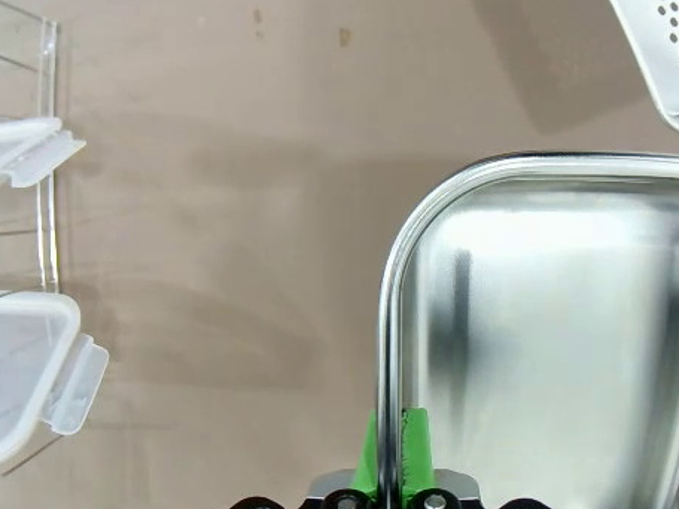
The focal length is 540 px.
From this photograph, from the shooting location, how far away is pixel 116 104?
0.336m

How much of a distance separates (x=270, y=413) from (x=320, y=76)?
22.5 centimetres

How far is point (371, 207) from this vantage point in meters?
0.338

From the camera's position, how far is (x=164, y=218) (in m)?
0.343

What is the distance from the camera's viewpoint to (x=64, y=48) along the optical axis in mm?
333

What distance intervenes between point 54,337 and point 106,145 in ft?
0.460

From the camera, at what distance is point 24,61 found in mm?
335

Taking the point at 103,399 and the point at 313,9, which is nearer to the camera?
the point at 313,9

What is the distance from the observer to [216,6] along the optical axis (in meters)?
0.327

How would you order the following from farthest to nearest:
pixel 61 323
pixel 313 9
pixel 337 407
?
1. pixel 337 407
2. pixel 313 9
3. pixel 61 323

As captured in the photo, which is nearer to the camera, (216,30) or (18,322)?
(216,30)

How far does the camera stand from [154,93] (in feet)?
1.098

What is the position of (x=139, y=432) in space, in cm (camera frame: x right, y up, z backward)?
(-14.8, -12.7, -36.0)

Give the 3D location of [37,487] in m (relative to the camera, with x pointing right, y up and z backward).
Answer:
(-0.255, -0.187, -0.371)

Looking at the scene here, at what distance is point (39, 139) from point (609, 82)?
0.367m

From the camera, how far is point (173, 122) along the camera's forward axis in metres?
0.336

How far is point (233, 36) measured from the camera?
329 millimetres

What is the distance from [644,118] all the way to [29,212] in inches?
17.25

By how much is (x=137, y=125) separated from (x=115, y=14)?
8.5 cm

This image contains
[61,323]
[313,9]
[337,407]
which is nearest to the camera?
[61,323]

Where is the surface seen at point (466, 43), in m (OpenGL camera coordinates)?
(0.080, 0.137, -0.324)

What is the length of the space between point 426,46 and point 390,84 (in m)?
0.034

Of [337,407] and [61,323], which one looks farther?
[337,407]
